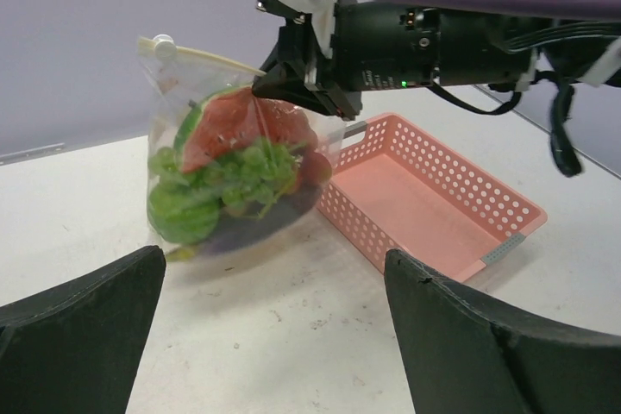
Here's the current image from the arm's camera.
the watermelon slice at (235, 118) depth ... 328 millimetres
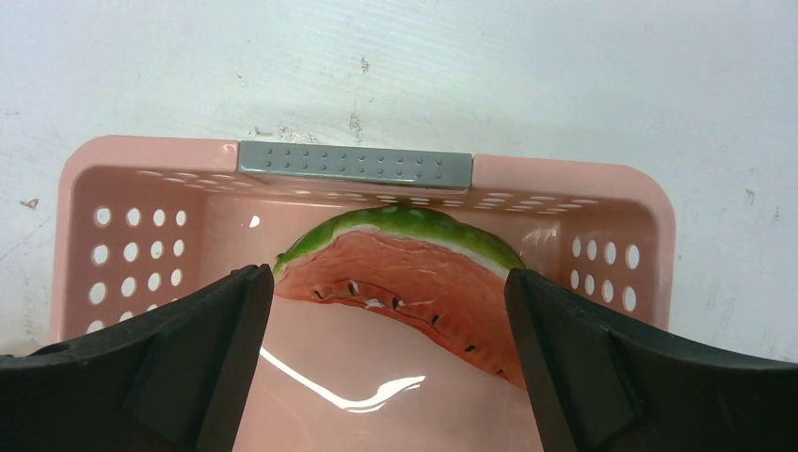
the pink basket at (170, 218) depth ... 194 millimetres
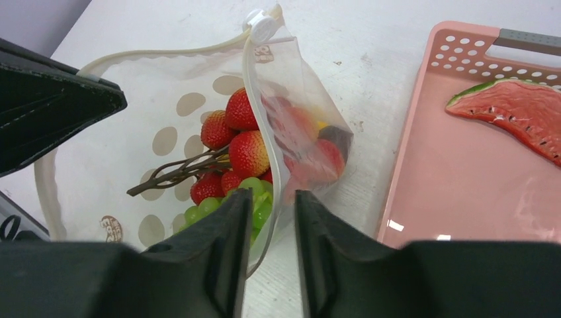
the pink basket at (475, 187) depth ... 335 millimetres
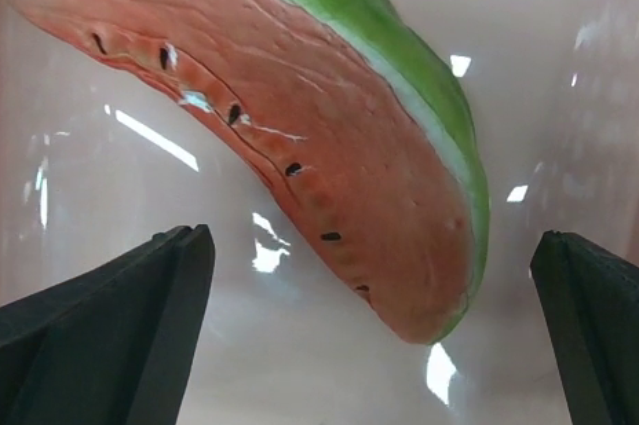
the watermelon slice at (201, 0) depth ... 132 millimetres
